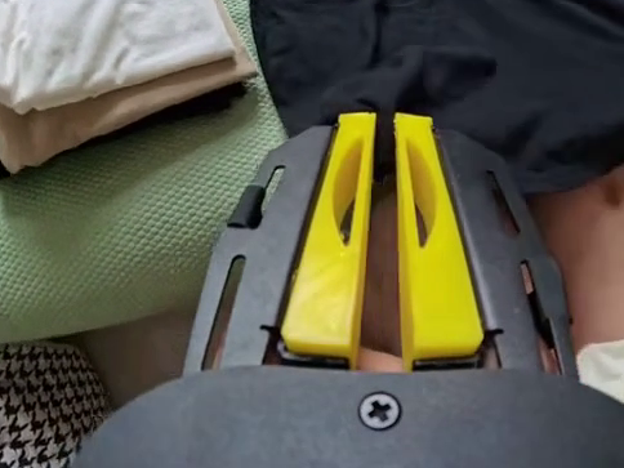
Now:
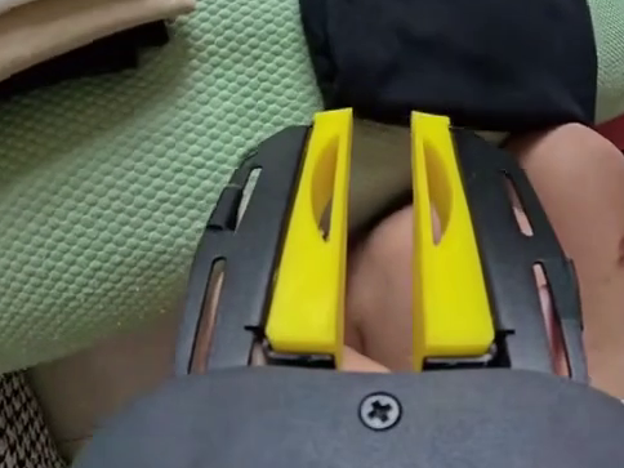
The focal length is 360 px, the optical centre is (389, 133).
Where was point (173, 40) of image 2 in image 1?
[248, 92]
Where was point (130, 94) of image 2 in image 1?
[227, 123]
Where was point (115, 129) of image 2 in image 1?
[220, 141]
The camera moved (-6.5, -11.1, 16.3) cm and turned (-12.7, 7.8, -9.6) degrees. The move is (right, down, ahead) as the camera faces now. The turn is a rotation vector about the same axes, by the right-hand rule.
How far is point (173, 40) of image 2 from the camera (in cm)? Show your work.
Match in image 1: (248, 92)
Lens distortion: too large to triangulate
Depth by eye ≈ 22.5 cm
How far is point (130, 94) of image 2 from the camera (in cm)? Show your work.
Match in image 1: (227, 123)
Lens distortion: too large to triangulate
Depth by eye ≈ 20.8 cm
